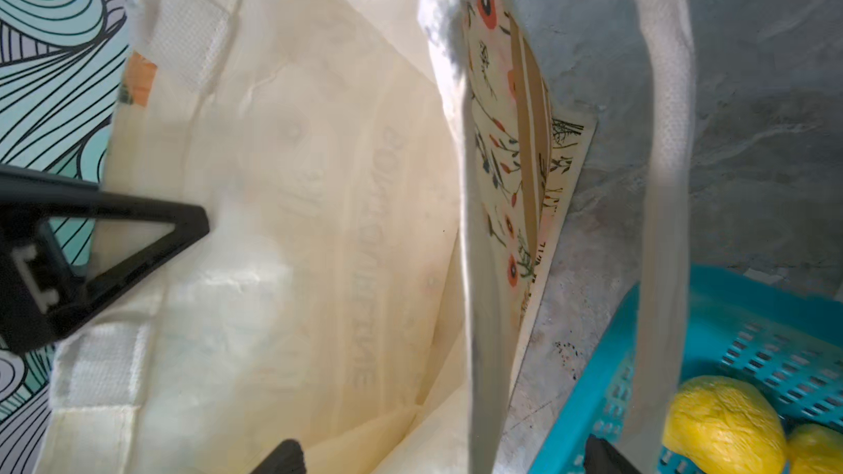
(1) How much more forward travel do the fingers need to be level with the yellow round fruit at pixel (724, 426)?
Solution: 6.8 centimetres
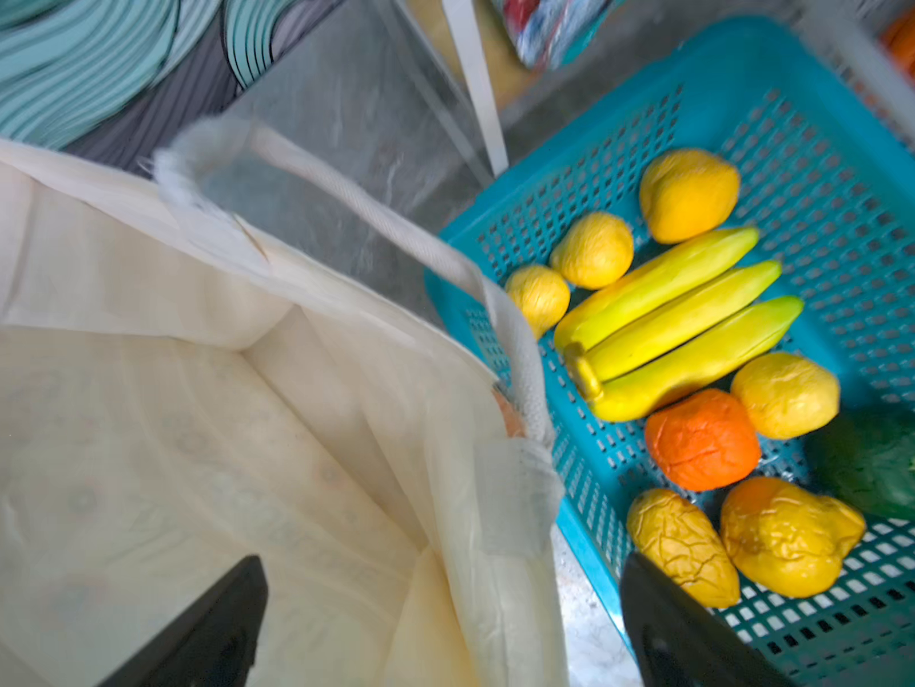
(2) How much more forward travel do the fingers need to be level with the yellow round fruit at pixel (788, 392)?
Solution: 14.9 centimetres
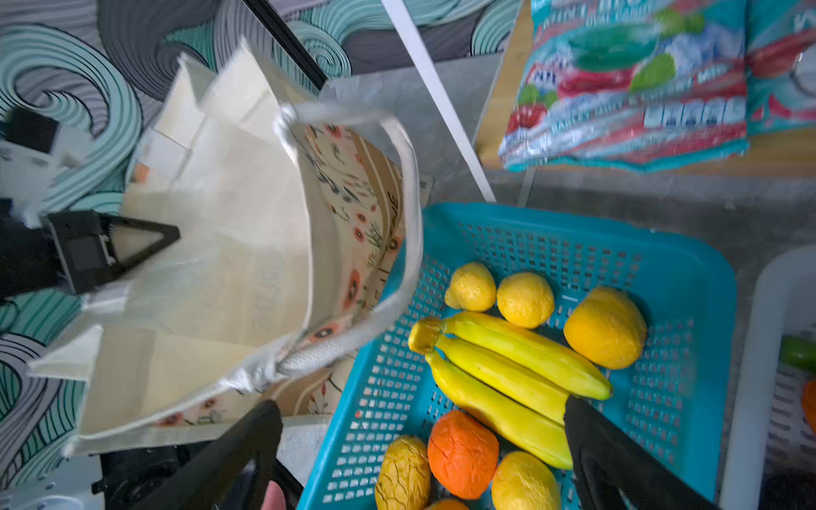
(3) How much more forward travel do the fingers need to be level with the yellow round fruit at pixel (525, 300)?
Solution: 17.4 centimetres
